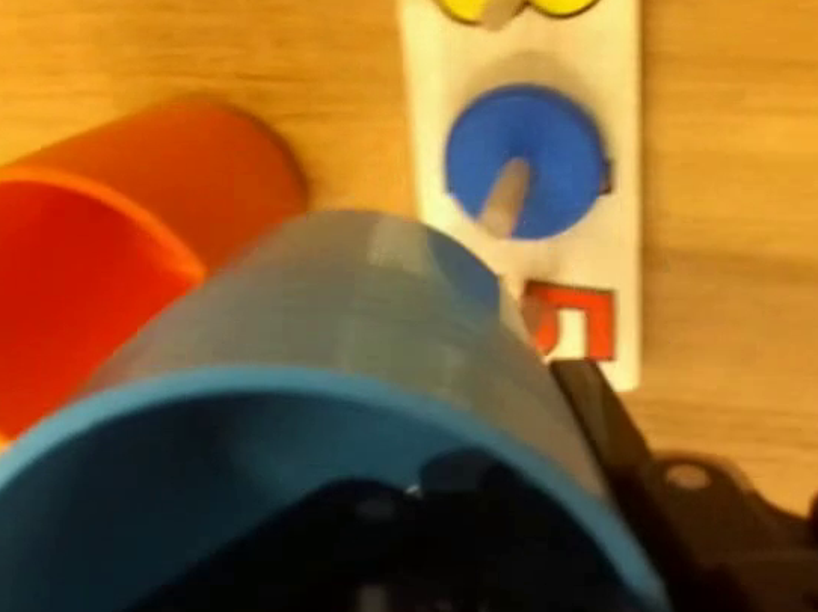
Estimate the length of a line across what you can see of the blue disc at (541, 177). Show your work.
Actual size ≈ 3.8 cm
Edges: (467, 104), (582, 218)
Size in pixels = √((582 − 467)² + (218 − 104)²) = 162 px
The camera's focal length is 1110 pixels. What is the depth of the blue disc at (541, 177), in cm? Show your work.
Distance from the camera = focal length × actual size ÷ size in pixels = 1110 × 3.8 ÷ 162 = 26.0 cm
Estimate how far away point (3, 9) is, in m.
0.297
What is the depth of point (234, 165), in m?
0.265
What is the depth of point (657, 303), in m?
0.286
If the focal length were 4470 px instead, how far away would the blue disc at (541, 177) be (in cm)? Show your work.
Distance from the camera = focal length × actual size ÷ size in pixels = 4470 × 3.8 ÷ 162 = 104.9 cm
